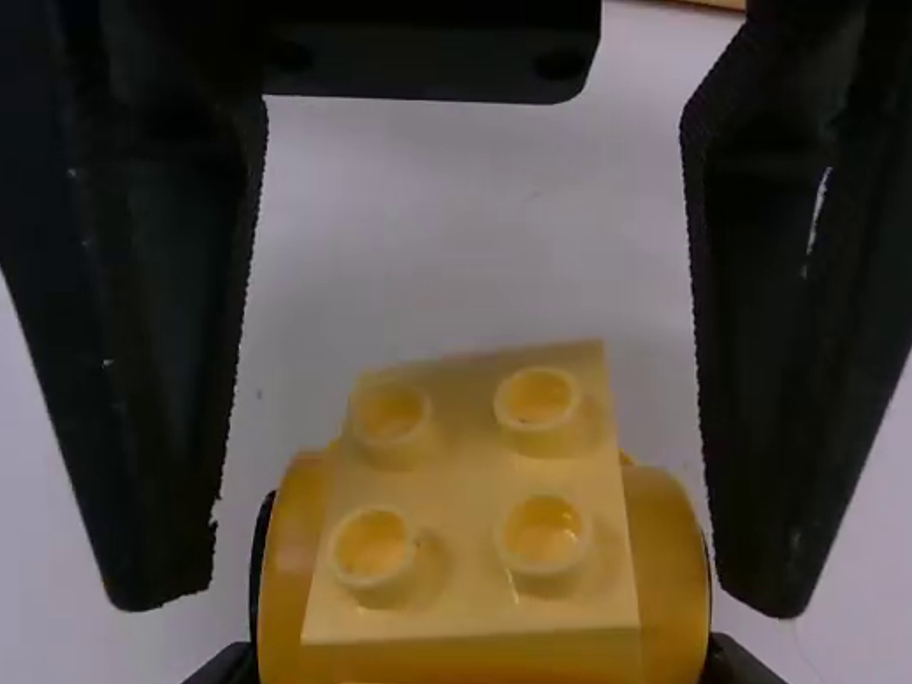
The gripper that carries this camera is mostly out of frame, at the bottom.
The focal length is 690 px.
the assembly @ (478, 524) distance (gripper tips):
33 mm.
